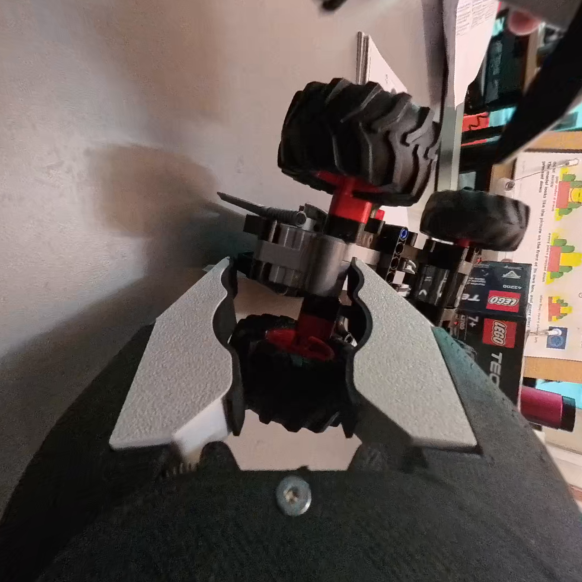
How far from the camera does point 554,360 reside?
428 mm

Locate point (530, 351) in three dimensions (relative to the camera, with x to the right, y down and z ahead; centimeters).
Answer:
(34.3, 8.7, 43.1)

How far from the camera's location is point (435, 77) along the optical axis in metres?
0.440

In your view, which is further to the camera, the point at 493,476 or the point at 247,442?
the point at 247,442

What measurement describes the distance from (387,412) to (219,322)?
5.6 centimetres

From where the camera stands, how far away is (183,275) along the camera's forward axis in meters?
0.154

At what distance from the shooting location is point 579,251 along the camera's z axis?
40.7cm

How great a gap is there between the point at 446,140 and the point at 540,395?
473 millimetres

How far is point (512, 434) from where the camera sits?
0.207ft

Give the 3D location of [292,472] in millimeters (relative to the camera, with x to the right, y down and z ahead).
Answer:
(0, 32, 54)

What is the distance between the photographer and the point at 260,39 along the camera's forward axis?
6.96 inches

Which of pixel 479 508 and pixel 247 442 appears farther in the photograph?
pixel 247 442

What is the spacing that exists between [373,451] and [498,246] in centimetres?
15.5

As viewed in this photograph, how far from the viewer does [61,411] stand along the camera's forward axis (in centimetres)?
11.9

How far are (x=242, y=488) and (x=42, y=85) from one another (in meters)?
0.142

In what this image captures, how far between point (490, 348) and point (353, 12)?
36.1 centimetres

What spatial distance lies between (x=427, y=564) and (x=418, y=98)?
1.588 ft

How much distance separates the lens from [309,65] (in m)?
0.215

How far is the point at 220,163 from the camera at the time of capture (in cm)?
16.5

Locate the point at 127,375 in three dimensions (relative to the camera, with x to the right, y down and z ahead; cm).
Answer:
(-4.1, 2.1, 7.5)
